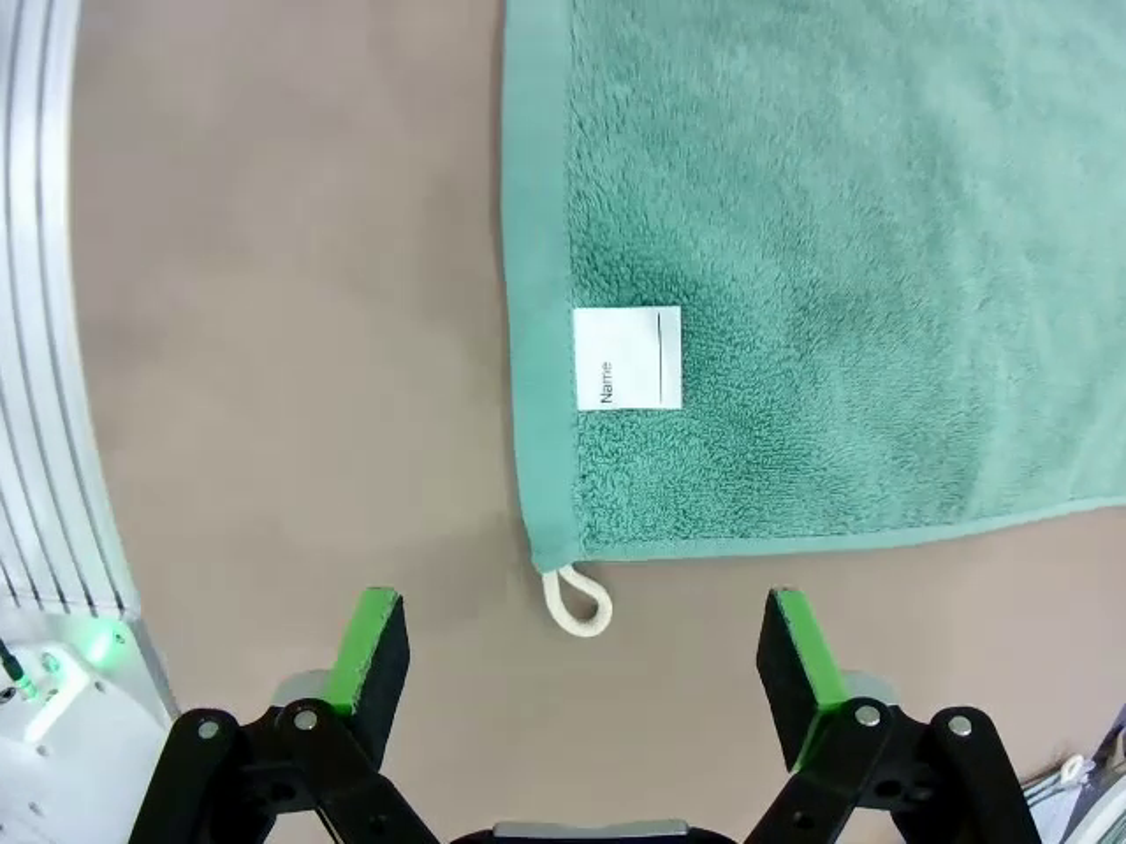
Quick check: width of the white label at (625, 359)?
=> 3.2 cm.
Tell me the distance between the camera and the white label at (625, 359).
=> 18.6 cm.
